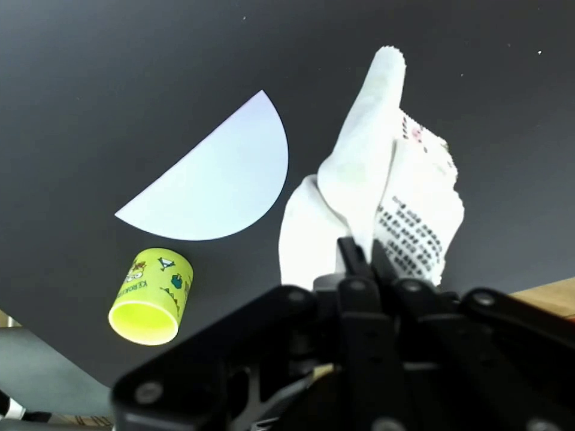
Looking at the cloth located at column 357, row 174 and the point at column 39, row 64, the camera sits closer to the cloth located at column 357, row 174.
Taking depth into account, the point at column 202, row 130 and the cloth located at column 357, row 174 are 35.0 cm apart.
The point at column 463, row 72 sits 43.3 cm from the camera.
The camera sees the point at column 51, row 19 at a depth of 41.9 cm.
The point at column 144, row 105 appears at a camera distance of 46.9 cm.
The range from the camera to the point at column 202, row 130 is 48.4 cm.
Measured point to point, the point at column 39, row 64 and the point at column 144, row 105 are 11.0 cm apart.
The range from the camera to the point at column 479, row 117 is 46.2 cm.
